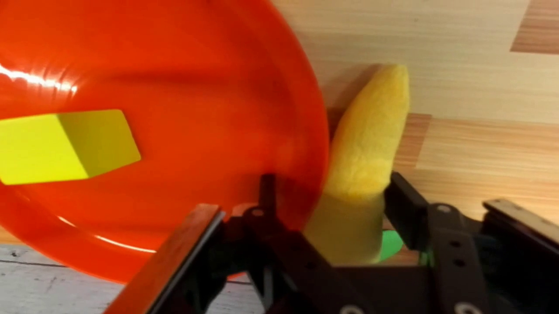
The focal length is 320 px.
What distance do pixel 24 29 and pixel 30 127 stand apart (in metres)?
0.065

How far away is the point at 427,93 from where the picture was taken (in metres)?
0.157

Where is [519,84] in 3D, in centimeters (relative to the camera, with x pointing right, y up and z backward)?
(11.3, 3.5, -15.2)

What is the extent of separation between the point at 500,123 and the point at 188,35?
15.9 cm

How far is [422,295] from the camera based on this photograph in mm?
85

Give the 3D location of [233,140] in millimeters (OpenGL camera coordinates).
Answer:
(-25, 9, -172)

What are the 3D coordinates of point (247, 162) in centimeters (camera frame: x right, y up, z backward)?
(-1.8, -0.3, -17.6)

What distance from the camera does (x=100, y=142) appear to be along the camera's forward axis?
14.2cm

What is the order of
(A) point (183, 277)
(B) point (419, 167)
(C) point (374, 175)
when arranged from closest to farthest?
(A) point (183, 277)
(C) point (374, 175)
(B) point (419, 167)

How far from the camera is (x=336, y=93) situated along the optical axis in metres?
0.160

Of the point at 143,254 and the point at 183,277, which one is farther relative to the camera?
the point at 143,254

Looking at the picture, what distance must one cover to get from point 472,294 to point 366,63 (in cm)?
10.9

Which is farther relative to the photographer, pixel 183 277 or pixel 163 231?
pixel 163 231

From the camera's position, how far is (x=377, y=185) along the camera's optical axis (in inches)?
5.78

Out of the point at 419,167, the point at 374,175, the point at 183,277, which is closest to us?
the point at 183,277

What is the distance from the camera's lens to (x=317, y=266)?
0.286ft

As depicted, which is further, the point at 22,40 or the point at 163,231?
the point at 163,231

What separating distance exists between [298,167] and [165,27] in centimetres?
9.2

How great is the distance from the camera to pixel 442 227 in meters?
0.112

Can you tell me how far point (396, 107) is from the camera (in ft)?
0.458

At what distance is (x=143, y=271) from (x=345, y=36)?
125 millimetres

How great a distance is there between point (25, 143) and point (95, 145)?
0.92 inches

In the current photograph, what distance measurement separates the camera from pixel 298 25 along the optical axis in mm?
147
